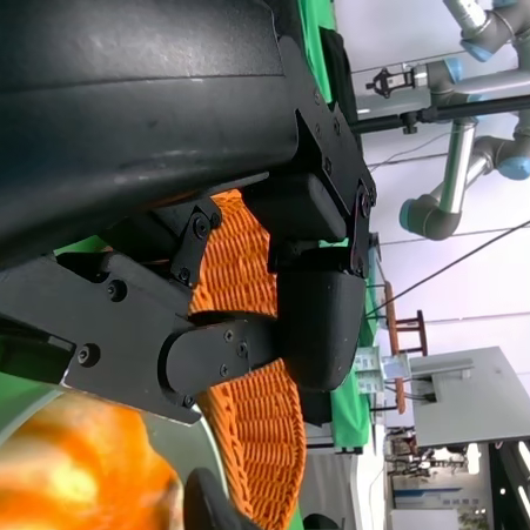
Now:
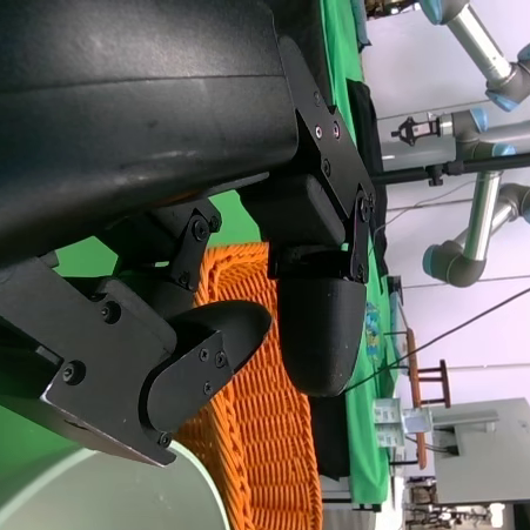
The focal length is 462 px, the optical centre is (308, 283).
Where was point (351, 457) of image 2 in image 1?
[333, 404]
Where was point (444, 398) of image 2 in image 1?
[422, 347]
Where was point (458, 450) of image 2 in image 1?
[436, 397]
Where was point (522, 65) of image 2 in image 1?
[497, 13]
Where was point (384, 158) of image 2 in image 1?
[360, 111]
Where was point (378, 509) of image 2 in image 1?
[360, 451]
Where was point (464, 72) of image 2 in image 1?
[439, 21]
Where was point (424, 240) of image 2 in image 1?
[401, 195]
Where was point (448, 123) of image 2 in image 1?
[423, 74]
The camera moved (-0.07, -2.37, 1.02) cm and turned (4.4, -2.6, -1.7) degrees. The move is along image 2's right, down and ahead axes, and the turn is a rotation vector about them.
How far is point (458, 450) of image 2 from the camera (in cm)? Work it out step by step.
Match in image 1: (436, 397)
Lens distortion: small
Corrected for the turn = (436, 397) rotated by (-4.4, 2.6, 1.7) degrees = (458, 442)
Parallax in y = 442 - 450 = -8 px, too small to triangulate
Estimated depth ≈ 133.9 cm
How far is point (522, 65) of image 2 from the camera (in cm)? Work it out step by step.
Match in image 1: (497, 13)
Lens distortion: small
Corrected for the turn = (497, 13) rotated by (-4.4, 2.6, 1.7) degrees = (521, 60)
Parallax in y = 60 - 65 = -5 px, too small to triangulate
Estimated depth ≈ 136.8 cm
